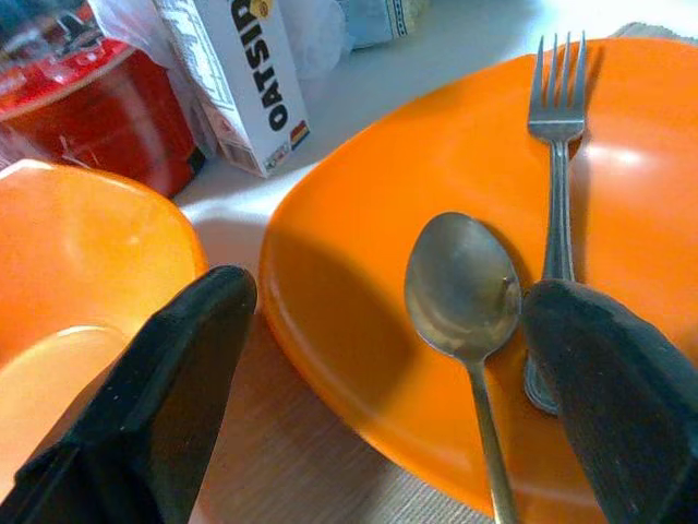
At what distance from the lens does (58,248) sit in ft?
0.632

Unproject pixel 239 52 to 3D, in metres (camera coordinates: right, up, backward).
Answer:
(-0.051, 0.091, -0.195)

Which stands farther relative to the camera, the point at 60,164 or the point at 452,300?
the point at 60,164

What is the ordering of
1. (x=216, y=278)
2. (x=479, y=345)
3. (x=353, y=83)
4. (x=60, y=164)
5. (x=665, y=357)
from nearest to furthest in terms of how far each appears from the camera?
(x=665, y=357) < (x=216, y=278) < (x=479, y=345) < (x=60, y=164) < (x=353, y=83)

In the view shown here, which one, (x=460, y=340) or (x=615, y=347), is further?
(x=460, y=340)

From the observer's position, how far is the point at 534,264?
0.166 meters

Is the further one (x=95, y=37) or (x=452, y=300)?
(x=95, y=37)

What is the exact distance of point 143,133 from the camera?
221 millimetres

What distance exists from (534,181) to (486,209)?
0.025m

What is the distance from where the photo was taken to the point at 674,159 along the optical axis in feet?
0.576

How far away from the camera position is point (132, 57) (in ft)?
0.661

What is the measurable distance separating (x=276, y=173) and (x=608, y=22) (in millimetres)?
213

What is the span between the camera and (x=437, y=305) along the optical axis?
0.157 metres

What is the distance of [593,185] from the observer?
180mm

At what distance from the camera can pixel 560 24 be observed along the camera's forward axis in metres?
0.274

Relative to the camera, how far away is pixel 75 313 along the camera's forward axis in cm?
19.9

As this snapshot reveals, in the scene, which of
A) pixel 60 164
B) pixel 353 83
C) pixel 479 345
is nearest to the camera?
pixel 479 345

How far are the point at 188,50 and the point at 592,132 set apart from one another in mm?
182

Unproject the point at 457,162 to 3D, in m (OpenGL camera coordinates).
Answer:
(0.047, 0.045, -0.203)

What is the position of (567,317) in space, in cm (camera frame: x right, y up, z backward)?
(4.1, -1.1, -8.4)

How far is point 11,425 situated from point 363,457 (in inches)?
6.02

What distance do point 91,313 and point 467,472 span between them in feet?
0.565

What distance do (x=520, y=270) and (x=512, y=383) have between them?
45 mm
